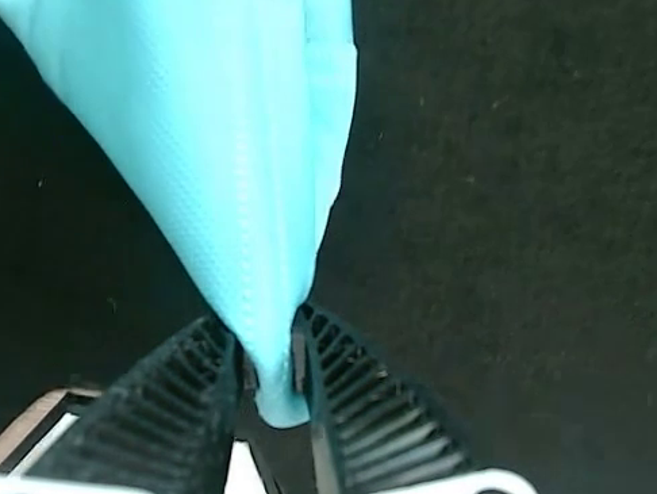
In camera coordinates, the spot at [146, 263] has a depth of 21 centimetres.
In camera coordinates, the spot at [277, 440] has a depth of 23 centimetres.
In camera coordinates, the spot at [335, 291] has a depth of 22 centimetres.
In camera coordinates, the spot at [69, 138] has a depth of 19 centimetres.
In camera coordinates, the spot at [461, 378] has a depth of 23 centimetres.
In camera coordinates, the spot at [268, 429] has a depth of 23 centimetres.
